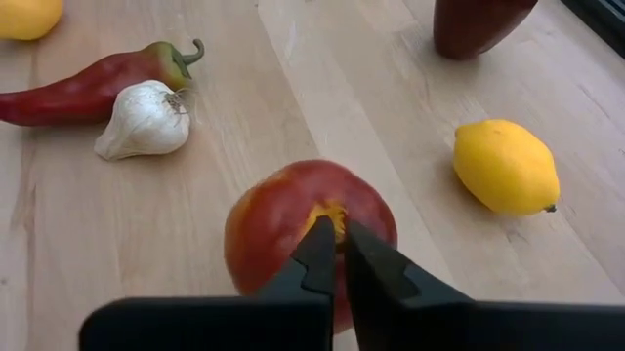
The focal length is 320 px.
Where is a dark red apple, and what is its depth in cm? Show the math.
Position in the image: (313, 189)
Edges: (225, 244), (378, 194)
Size in the image = √((378 − 225)² + (244 − 194)²) = 161 px
Physical size ≈ 6.7 cm
Distance from the camera = focal length × physical size / size in the image = 320 × 6.7 / 161 = 13.3 cm
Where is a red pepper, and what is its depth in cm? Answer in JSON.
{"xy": [74, 101], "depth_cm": 20.7}
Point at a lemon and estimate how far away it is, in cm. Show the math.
Position in the image: (504, 165)
Edges: (506, 120), (506, 213)
Size in the image = 213 − 120 = 93 px
Physical size ≈ 5.7 cm
Distance from the camera = focal length × physical size / size in the image = 320 × 5.7 / 93 = 19.6 cm
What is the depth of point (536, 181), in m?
0.178
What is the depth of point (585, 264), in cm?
20.0
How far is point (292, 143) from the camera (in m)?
0.231
